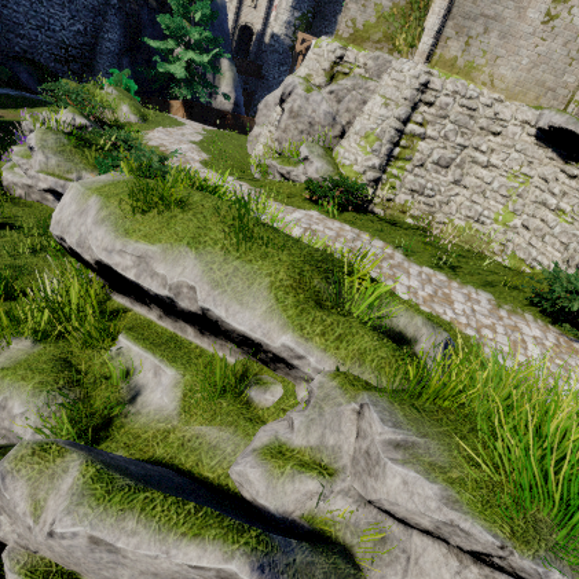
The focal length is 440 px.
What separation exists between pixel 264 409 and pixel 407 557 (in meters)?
2.16

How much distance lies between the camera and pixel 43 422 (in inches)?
215

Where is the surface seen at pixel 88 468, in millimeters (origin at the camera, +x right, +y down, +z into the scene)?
(-1319, 1187, 2900)

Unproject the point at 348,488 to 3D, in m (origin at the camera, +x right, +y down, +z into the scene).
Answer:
(0.51, 1.72, 3.68)

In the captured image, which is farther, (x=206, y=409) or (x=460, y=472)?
(x=206, y=409)

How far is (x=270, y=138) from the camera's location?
17297mm

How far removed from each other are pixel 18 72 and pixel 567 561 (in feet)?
119

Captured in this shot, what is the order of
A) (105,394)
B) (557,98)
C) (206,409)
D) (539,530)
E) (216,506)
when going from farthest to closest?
1. (557,98)
2. (105,394)
3. (206,409)
4. (216,506)
5. (539,530)

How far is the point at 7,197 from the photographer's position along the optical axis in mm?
12536

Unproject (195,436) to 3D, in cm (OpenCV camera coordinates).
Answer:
(-104, 166, 490)

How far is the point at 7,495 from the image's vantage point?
297 cm

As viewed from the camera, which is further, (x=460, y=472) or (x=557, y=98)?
(x=557, y=98)

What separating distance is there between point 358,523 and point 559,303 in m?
8.84

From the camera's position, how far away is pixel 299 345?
4531mm

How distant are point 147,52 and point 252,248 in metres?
31.2

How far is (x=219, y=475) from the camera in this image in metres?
4.49

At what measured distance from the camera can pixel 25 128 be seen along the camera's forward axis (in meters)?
14.7

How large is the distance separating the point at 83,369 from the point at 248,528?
163 inches

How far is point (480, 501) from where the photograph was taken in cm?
283

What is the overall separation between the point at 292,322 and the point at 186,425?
1765 millimetres

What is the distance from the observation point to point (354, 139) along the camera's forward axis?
1411 cm

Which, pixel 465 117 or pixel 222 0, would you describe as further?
pixel 222 0

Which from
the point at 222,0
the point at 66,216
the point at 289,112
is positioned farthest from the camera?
the point at 222,0
